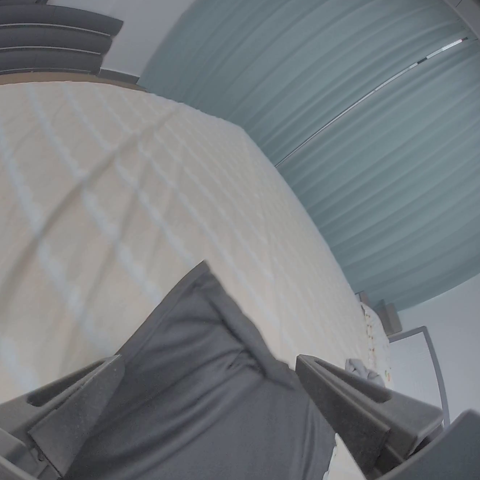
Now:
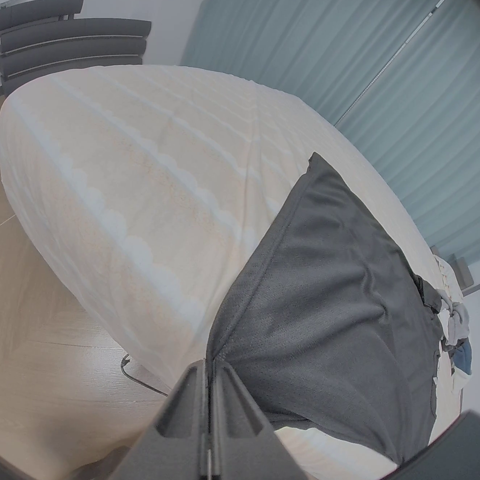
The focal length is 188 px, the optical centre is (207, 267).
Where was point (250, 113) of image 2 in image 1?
[99, 157]
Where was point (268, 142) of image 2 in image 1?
[81, 213]
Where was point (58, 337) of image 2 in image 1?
out of view
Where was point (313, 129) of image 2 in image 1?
[226, 171]
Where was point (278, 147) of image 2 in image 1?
[96, 221]
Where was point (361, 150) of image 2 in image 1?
[300, 192]
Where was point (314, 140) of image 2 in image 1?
[209, 190]
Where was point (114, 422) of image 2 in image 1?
out of view
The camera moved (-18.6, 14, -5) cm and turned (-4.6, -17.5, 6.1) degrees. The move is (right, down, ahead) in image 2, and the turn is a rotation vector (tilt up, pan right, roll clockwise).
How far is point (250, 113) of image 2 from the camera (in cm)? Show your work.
Same point in image 1: (99, 157)
Lens distortion: too large to triangulate
Estimated depth ≈ 30.4 cm
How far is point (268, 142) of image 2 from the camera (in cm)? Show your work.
Same point in image 1: (81, 213)
Lens distortion: too large to triangulate
Estimated depth ≈ 26.3 cm
